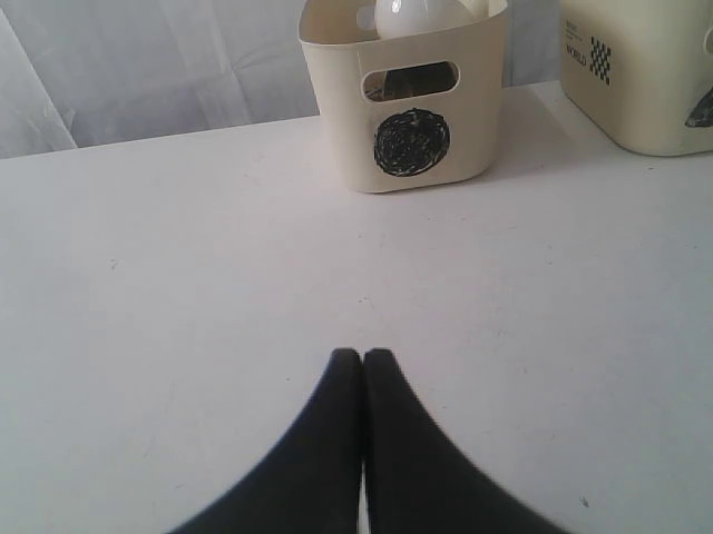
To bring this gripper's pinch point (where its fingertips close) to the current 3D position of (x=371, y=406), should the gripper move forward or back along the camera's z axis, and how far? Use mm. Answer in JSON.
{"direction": "back", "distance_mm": 29}

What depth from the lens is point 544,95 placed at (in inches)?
25.67

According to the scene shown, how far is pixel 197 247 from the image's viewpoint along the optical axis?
489mm

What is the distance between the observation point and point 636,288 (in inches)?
14.36

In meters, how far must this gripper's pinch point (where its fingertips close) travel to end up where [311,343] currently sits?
0.251

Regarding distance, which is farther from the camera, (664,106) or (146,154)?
(146,154)

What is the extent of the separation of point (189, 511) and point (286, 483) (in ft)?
0.803

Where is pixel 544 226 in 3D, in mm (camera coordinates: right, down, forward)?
(150, -13, 437)

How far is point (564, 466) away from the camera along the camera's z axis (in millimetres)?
269

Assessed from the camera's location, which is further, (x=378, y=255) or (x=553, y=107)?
(x=553, y=107)

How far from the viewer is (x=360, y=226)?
477 mm

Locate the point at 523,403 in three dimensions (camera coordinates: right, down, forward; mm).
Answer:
(92, 88, 302)

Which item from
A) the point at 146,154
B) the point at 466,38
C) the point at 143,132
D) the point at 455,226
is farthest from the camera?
the point at 143,132

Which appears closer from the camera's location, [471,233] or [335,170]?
[471,233]

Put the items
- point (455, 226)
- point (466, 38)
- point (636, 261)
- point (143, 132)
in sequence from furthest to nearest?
point (143, 132)
point (455, 226)
point (466, 38)
point (636, 261)

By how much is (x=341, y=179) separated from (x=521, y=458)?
1.050 feet

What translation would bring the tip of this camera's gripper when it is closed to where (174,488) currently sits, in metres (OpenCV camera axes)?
(-0.096, 0.097, 0.169)

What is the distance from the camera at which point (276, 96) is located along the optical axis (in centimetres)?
76.2

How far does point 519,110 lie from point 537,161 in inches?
4.99

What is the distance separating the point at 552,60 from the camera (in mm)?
717

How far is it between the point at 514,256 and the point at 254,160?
33.2 cm

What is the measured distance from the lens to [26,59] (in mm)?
738

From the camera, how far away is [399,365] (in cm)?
33.7

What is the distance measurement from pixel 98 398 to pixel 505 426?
25.0 centimetres

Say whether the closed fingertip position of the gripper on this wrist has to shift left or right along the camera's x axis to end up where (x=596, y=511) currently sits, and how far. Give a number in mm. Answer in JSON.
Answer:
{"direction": "right", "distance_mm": 107}

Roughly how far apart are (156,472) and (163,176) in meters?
0.400

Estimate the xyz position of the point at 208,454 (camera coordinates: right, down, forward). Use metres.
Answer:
(-0.080, 0.117, 0.304)
